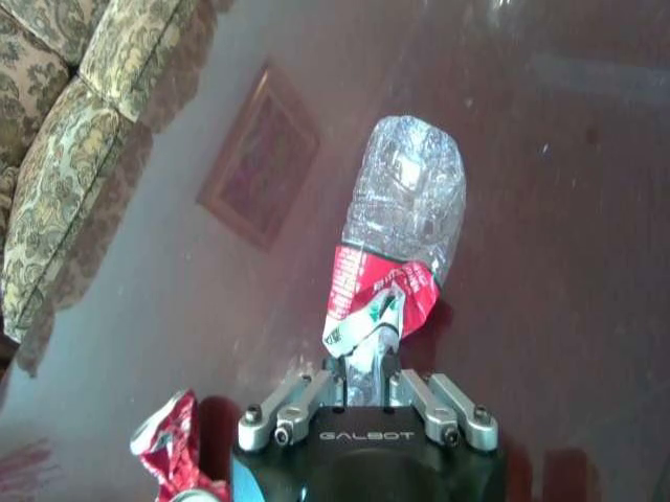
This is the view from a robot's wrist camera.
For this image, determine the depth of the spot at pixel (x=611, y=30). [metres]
0.209 m
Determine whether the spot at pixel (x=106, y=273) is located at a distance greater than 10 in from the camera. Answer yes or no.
yes
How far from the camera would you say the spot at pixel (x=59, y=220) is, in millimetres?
862 mm
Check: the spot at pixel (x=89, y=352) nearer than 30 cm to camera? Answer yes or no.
no
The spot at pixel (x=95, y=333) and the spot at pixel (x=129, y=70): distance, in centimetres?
65.9 cm
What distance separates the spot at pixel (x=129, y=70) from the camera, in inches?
34.8 in
